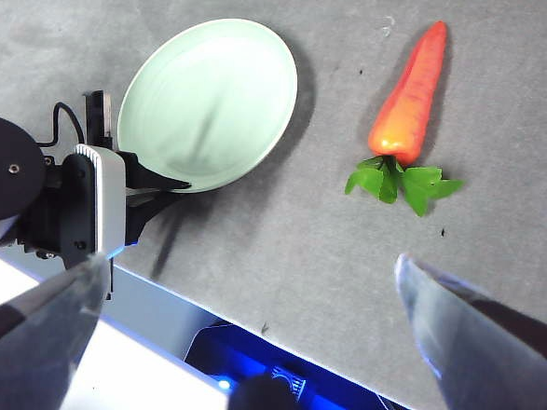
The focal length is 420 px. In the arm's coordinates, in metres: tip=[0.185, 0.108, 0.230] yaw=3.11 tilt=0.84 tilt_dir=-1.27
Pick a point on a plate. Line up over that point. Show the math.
Plate: pixel (208, 104)
Where the gripper would land: (350, 328)
Gap right in the image ≈ -0.130 m
Gap up in the image ≈ 0.229 m
Image right, in the arm's axes = (cos(yaw), sin(yaw)) = (cos(3.11), sin(3.11)) = (-1.000, 0.032)
Image up, in the arm's axes = (-sin(yaw), cos(yaw)) = (-0.032, -1.000)
Move = gap right × image right + gap up × image up = -0.130 × (-1.000, 0.032) + 0.229 × (-0.032, -1.000) = (0.123, -0.233) m
Goal = tip + move = (0.185, 0.108) + (0.123, -0.233) = (0.308, -0.125) m
Length of the move = √(0.123² + (-0.233)²) = 0.263 m
Lined up before the move (within 0.02 m)? 0.263 ≥ 0.02, so no
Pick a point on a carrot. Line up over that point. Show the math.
Carrot: pixel (399, 129)
Where the gripper would land: (350, 328)
Gap right in the image ≈ 0.056 m
Gap up in the image ≈ 0.142 m
Image right, in the arm's axes = (cos(yaw), sin(yaw)) = (cos(3.11), sin(3.11)) = (-1.000, 0.032)
Image up, in the arm's axes = (-sin(yaw), cos(yaw)) = (-0.032, -1.000)
Move = gap right × image right + gap up × image up = 0.056 × (-1.000, 0.032) + 0.142 × (-0.032, -1.000) = (-0.061, -0.140) m
Goal = tip + move = (0.185, 0.108) + (-0.061, -0.140) = (0.124, -0.032) m
Length of the move = √((-0.061)² + (-0.140)²) = 0.153 m
Lined up before the move (within 0.02 m)? 0.153 ≥ 0.02, so no
